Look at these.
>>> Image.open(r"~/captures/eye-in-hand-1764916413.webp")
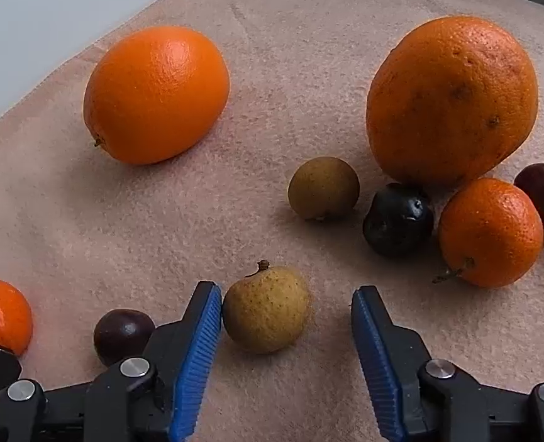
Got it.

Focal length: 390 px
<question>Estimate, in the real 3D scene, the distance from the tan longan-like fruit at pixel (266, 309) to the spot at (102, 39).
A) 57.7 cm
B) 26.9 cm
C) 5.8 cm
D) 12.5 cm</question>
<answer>B</answer>
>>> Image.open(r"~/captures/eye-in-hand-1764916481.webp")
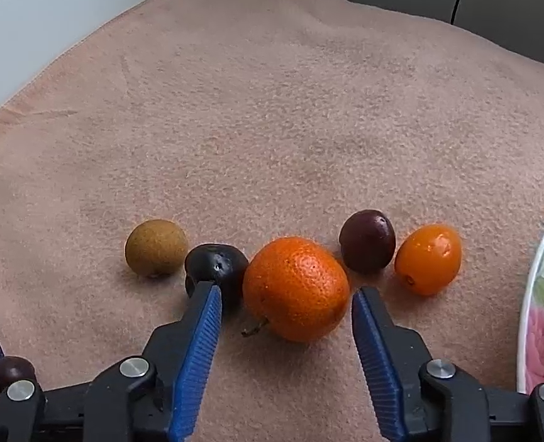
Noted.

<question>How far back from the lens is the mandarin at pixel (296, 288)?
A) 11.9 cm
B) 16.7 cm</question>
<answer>A</answer>
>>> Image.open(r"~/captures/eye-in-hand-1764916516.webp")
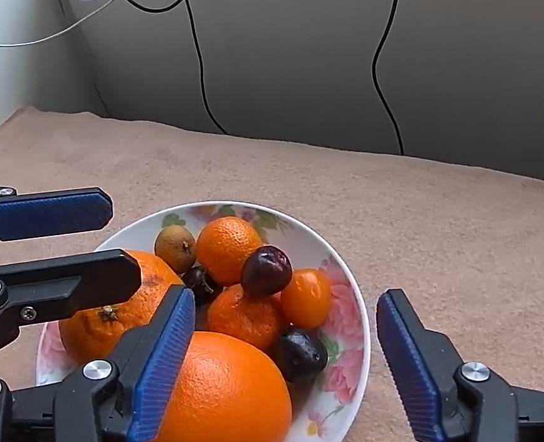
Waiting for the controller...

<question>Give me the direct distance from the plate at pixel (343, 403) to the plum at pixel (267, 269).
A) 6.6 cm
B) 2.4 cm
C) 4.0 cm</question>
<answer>A</answer>
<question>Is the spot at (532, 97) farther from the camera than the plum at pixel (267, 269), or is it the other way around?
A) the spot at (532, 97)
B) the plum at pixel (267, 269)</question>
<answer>A</answer>
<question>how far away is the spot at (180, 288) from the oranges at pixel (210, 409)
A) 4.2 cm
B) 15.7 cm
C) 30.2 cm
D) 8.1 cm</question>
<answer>A</answer>
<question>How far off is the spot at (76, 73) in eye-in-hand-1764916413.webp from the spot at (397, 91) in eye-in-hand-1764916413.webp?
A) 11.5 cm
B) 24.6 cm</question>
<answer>B</answer>
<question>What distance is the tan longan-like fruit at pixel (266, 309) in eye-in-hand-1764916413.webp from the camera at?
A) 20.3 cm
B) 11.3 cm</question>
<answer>B</answer>
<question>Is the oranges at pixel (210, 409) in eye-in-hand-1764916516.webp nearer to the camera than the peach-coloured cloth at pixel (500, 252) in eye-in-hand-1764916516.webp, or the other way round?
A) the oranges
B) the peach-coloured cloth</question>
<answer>A</answer>
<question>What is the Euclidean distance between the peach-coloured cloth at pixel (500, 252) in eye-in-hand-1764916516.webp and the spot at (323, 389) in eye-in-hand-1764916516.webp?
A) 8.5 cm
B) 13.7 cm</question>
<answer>B</answer>
